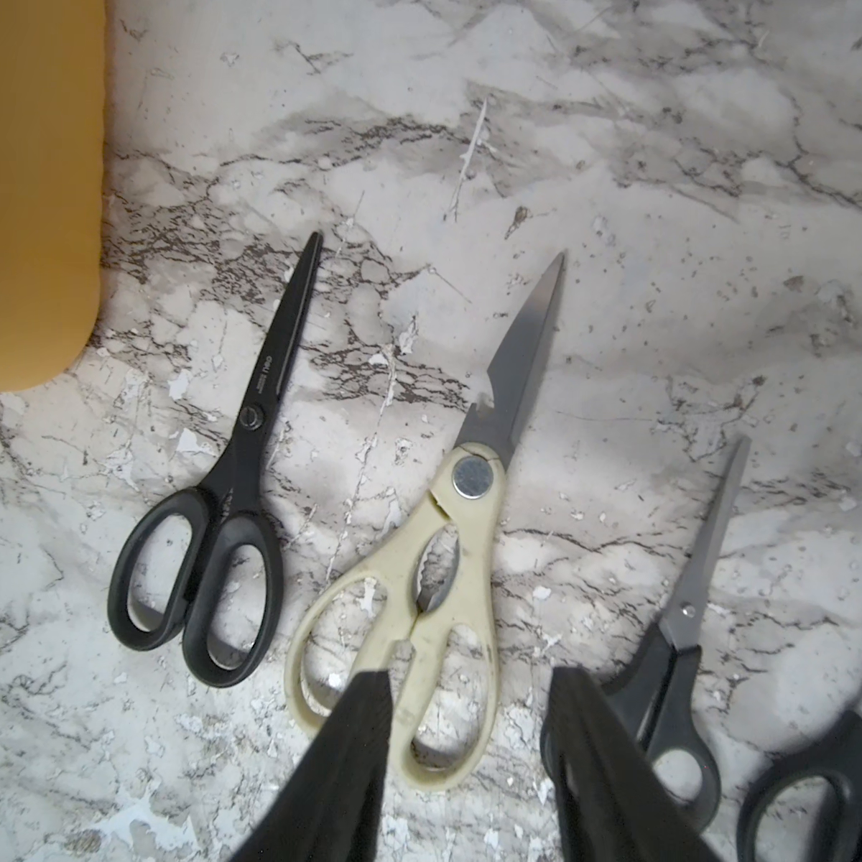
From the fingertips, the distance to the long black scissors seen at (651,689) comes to 111 mm.
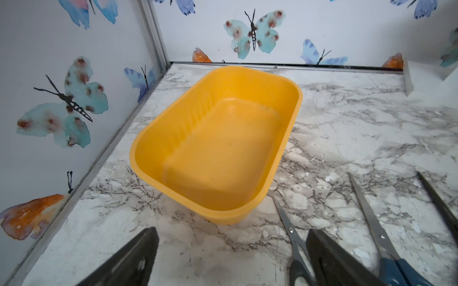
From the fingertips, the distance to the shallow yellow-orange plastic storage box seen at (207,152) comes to 172 mm.
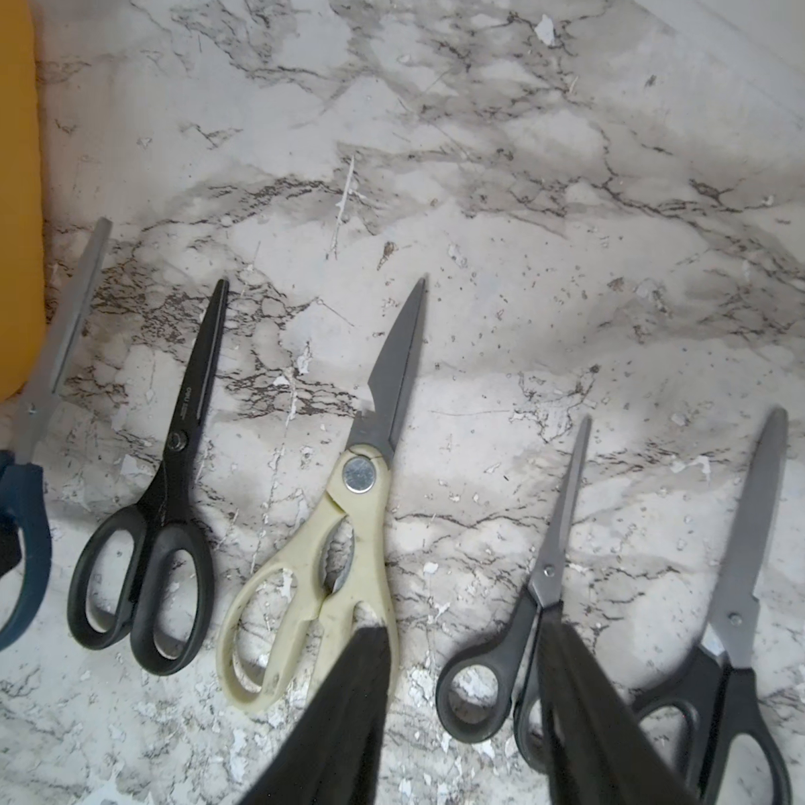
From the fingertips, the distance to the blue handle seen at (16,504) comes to 179 mm.
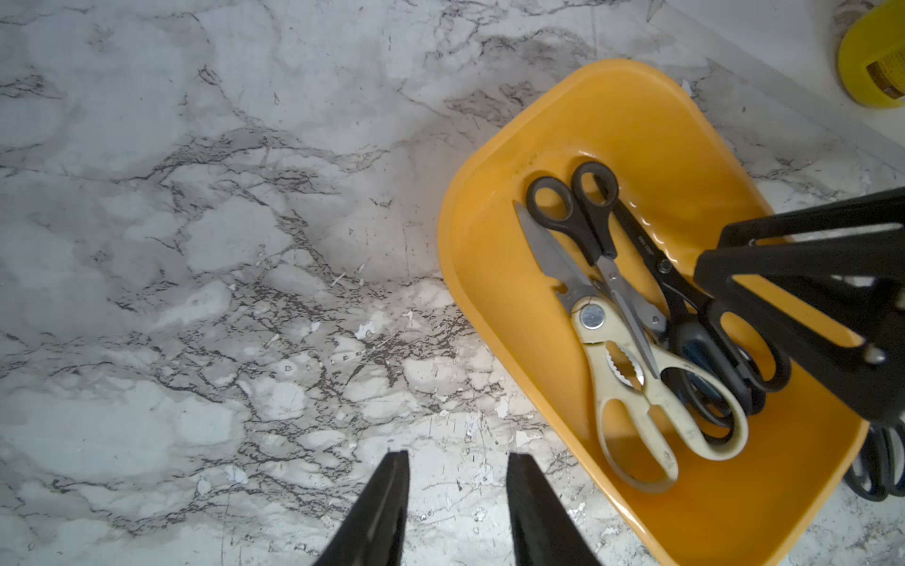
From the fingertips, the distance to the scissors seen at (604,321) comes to 141 mm.
